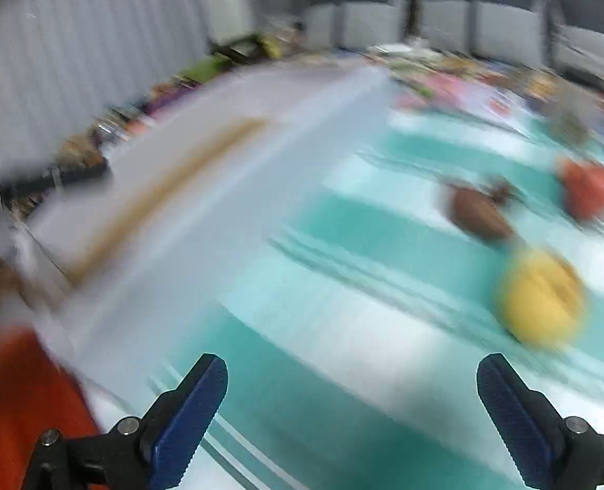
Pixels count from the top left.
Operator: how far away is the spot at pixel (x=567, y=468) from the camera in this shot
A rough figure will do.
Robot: I'd say 4 cm.
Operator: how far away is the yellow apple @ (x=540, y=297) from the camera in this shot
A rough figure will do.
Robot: I'd say 16 cm.
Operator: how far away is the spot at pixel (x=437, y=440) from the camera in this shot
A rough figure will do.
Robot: I'd say 16 cm.
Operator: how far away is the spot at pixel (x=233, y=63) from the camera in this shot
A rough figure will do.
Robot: I'd say 151 cm.
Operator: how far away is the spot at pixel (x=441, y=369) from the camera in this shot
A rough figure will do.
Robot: I'd say 19 cm.
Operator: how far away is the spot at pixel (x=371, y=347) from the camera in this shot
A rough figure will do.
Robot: I'd say 22 cm.
